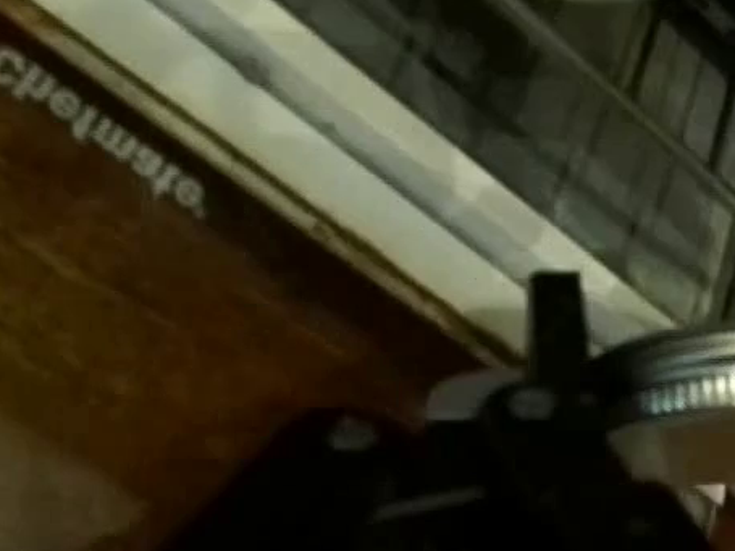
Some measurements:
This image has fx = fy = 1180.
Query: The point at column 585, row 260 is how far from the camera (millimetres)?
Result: 224 millimetres
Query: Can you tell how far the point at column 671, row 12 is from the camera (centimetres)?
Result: 28 centimetres
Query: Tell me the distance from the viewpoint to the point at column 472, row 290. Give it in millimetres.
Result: 214 millimetres
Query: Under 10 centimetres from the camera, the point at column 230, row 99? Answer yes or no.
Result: no
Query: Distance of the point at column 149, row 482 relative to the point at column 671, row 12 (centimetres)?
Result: 16 centimetres
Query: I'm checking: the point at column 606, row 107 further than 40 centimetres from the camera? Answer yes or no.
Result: no
